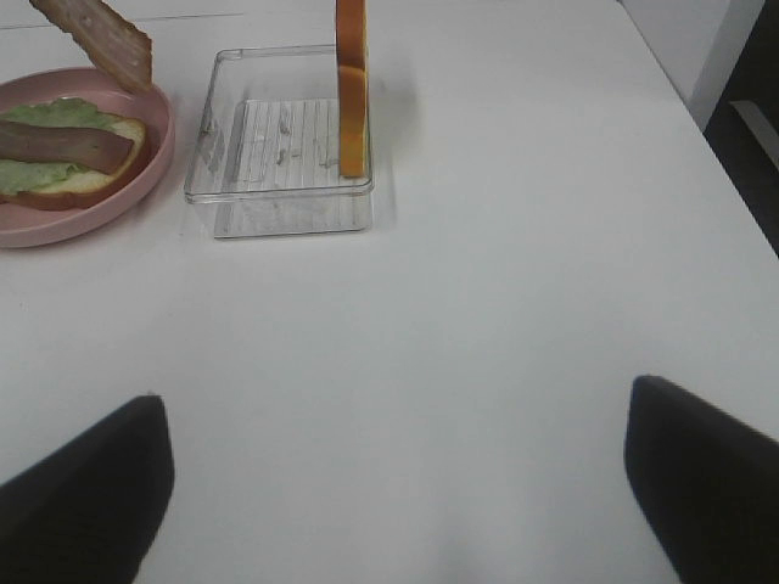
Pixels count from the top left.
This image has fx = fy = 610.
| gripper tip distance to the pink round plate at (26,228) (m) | 0.407 |
